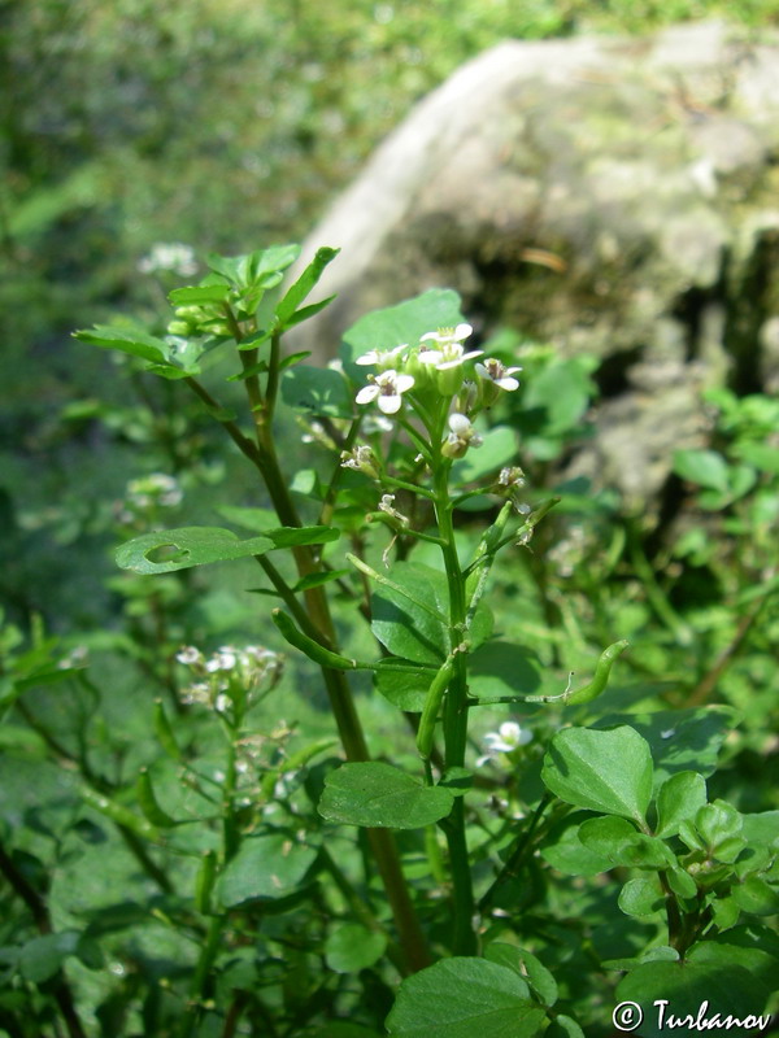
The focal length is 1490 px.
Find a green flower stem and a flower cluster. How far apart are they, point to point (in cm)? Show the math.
Green flower stem: pixel (331, 675), depth: about 19.5 cm
Flower cluster: pixel (438, 380), depth: about 17.0 cm
Gap across the image: about 3.9 cm
Depth gap = 19.5 - 17.0 = 2.5 cm
Straight-line distance = sqrt(gap across the image^2 + depth gap^2) = sqrt(3.9^2 + 2.5^2) = 4.6 cm
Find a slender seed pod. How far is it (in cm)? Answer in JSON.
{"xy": [434, 707], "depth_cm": 17.4}
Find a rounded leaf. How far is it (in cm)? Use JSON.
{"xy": [601, 771], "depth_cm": 17.6}
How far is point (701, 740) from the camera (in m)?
0.188
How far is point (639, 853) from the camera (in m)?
0.169
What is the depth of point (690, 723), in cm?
19.3
